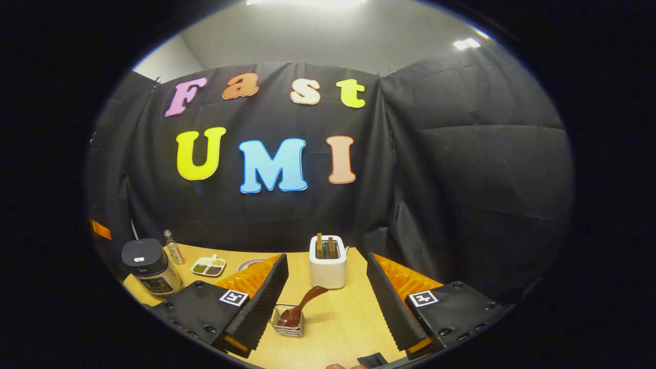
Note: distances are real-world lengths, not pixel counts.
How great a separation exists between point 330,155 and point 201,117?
0.824 meters

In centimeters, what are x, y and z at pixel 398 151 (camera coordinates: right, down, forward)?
(41.7, -25.1, 90.7)

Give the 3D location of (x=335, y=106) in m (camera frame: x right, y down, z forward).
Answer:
(0.037, -0.560, 0.884)

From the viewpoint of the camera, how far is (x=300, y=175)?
2.765 ft

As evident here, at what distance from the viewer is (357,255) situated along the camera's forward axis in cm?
71.7

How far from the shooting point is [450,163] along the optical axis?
59.0cm

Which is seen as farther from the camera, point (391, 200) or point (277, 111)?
point (391, 200)

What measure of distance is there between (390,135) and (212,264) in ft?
4.175

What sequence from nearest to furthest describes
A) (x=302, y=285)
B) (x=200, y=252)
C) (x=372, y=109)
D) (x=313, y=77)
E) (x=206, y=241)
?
(x=302, y=285)
(x=200, y=252)
(x=206, y=241)
(x=313, y=77)
(x=372, y=109)

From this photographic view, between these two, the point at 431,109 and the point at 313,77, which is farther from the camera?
the point at 313,77

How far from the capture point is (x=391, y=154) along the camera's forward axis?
0.943 meters

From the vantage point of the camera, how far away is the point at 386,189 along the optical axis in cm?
94.9

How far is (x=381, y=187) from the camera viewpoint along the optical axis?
0.951 m

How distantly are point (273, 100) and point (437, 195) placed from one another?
1.037 meters

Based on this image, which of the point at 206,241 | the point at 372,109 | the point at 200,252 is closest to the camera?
the point at 200,252

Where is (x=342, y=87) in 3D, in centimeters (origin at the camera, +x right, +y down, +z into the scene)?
(8.8, -76.1, 89.7)

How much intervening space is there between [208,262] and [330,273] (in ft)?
1.874

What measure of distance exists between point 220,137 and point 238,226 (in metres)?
0.544

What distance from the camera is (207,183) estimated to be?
0.693 m

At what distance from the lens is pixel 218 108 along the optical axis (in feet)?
2.170

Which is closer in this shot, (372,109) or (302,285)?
(302,285)

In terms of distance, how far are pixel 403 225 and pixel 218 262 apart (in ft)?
3.271

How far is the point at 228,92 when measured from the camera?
26.32 inches
